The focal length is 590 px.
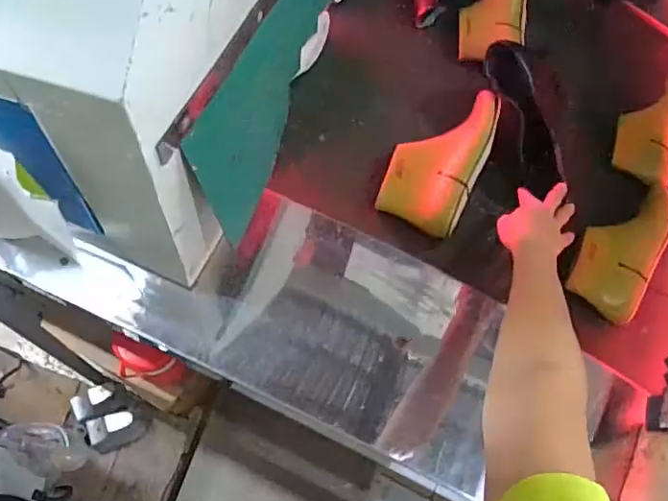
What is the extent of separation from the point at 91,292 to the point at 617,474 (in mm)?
723

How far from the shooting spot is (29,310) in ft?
2.50

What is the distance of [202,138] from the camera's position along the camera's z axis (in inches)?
19.15

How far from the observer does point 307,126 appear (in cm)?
81.5

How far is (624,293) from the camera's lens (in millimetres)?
731

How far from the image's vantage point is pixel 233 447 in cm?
128.1

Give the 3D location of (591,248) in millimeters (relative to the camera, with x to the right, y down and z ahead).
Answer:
(350, -20, 747)

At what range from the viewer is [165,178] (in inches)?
18.06

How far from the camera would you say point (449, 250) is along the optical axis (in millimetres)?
752

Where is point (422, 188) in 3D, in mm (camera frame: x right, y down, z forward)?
(113, -80, 744)

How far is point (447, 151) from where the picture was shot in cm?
76.4

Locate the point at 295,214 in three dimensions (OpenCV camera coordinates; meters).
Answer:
(-0.068, -0.063, 1.059)

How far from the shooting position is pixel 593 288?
72.8 cm
